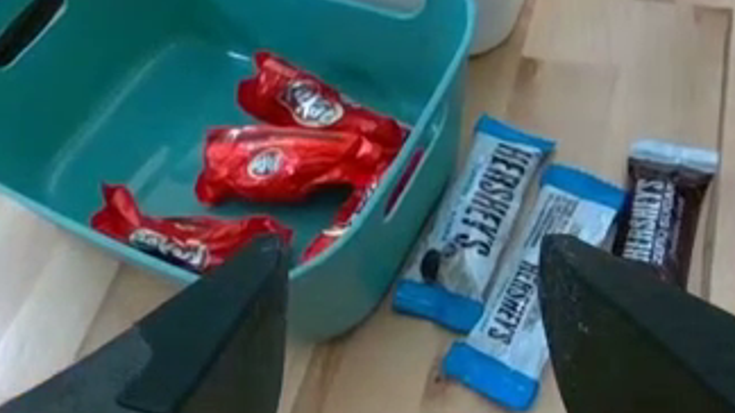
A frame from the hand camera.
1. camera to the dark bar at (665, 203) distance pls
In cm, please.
Around 27.3 centimeters.
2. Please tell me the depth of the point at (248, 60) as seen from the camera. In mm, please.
Depth: 359 millimeters.
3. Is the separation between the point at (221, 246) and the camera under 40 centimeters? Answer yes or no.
Yes.
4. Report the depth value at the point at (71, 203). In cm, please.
About 33.3 centimeters from the camera.
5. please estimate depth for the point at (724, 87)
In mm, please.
It's about 307 millimeters away.
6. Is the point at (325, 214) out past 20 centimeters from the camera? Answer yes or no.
Yes.
